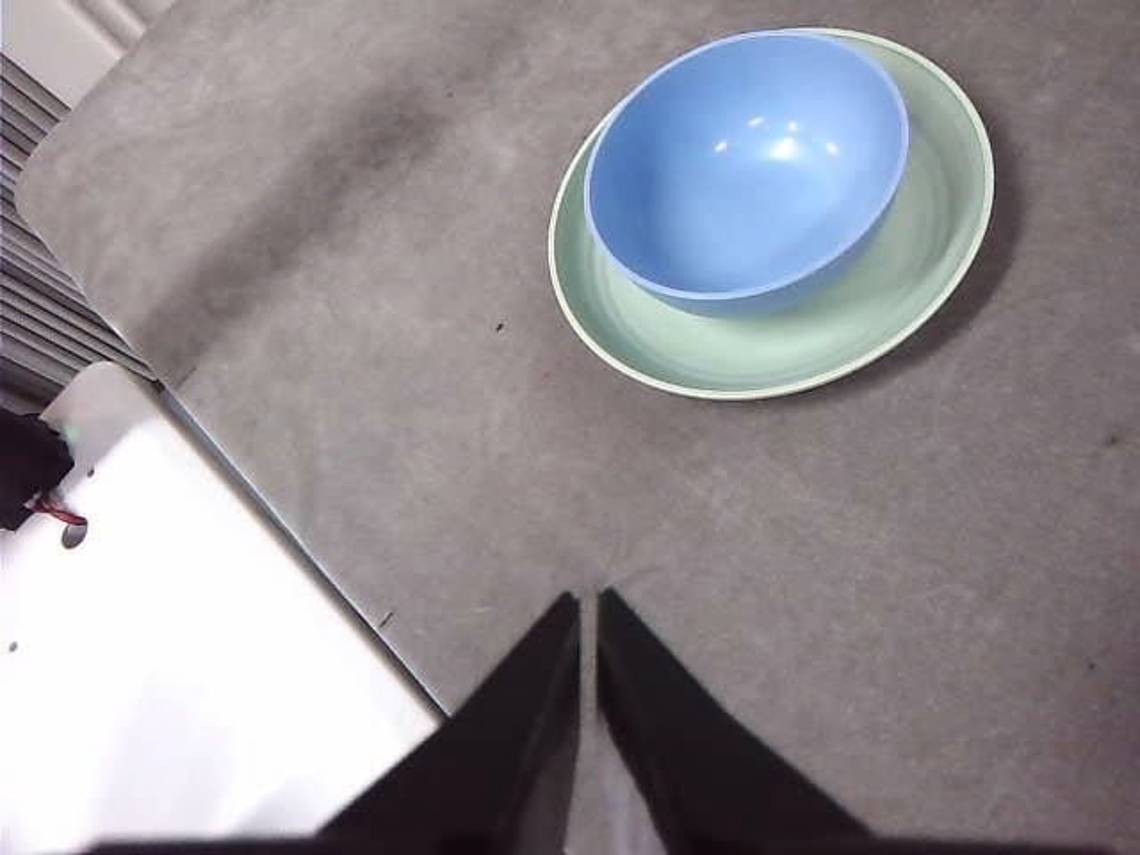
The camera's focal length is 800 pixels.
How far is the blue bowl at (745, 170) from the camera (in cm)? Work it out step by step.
Actual size: about 13.6 cm
Edges: (677, 305), (812, 34)
Apparent size = sqrt((812 - 677)^2 + (305 - 34)^2) = 303 px
Depth = focal length * actual size / apparent size = 800 * 13.6 / 303 = 35.9 cm
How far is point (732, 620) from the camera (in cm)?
32.5
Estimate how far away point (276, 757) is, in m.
0.372
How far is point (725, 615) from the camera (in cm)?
32.7
